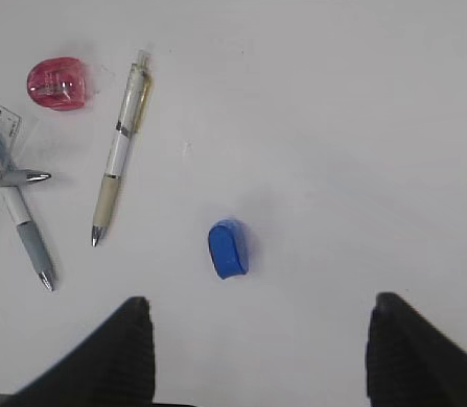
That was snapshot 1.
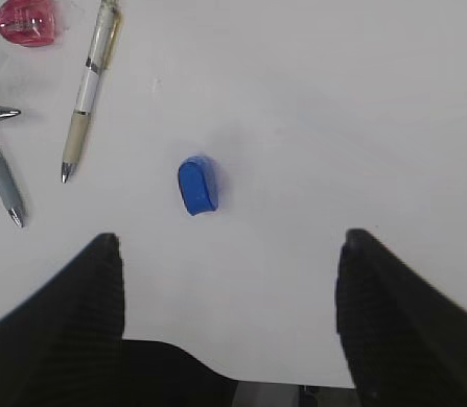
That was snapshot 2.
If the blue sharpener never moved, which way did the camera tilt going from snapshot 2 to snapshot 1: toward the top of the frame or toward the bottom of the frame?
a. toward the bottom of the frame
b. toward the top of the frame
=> b
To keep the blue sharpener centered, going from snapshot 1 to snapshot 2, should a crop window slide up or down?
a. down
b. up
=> b
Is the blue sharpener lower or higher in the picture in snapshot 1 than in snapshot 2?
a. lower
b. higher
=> a
